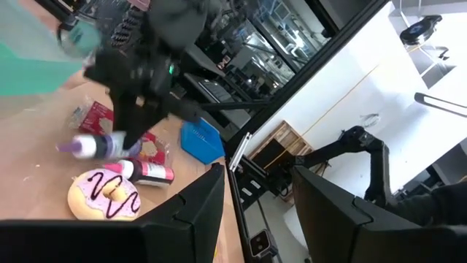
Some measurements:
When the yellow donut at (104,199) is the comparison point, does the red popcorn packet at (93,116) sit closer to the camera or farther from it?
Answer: farther
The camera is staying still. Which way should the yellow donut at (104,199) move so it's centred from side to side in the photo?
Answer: right
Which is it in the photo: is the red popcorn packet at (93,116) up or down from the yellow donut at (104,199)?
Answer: up
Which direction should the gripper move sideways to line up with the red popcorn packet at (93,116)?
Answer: left
